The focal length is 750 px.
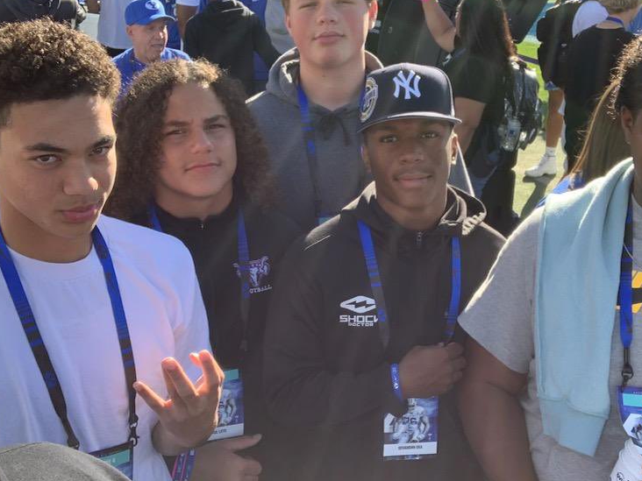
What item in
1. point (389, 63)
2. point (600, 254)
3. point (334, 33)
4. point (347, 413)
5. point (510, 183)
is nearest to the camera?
point (600, 254)

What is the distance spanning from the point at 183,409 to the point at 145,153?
0.96 metres

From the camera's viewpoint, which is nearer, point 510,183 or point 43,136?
point 43,136

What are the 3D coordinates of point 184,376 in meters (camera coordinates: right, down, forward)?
(-0.30, 0.30, 1.65)

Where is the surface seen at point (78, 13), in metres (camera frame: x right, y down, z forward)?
(-1.83, -1.72, 5.73)

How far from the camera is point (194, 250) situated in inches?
92.6

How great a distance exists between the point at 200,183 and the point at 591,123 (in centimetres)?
132

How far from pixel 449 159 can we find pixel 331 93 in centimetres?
73

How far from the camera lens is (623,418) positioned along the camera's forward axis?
1.55 meters

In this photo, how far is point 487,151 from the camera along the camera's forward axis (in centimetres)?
428

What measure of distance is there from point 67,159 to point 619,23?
4.69 metres

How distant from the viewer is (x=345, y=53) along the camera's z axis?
2813mm

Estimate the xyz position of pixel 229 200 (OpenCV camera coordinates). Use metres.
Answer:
(-0.30, -0.13, 2.47)

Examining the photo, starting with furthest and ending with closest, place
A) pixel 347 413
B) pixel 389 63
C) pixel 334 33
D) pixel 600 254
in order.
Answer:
pixel 389 63 > pixel 334 33 > pixel 347 413 > pixel 600 254

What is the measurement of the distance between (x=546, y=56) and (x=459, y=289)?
5313mm

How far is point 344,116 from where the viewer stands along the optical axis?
2.80 m

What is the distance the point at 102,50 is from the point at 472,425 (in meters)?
1.37

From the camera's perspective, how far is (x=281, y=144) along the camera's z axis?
2.82 meters

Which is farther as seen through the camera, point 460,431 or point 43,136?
point 460,431

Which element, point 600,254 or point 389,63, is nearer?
point 600,254

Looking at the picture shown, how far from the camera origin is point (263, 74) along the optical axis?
5.58m

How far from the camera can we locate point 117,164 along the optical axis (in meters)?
2.37

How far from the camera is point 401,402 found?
2.06 meters
